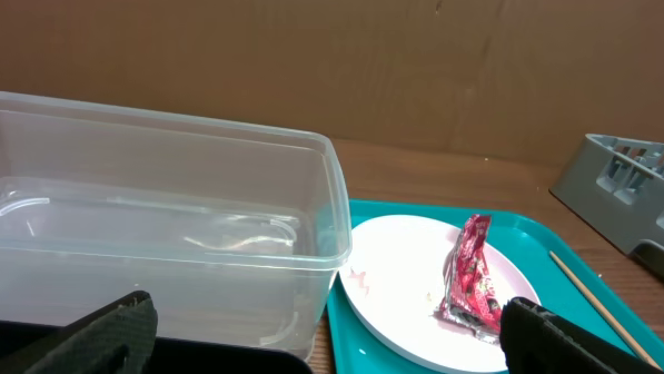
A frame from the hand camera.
How far away does the surface at x=93, y=343 sit from the point where this was shot?
7.1 cm

How far away does the surface at x=118, y=287 sit from the point where this was shot?
20.0 cm

How far away does the surface at x=580, y=45 sit from the point where this was shot?
58.5 cm

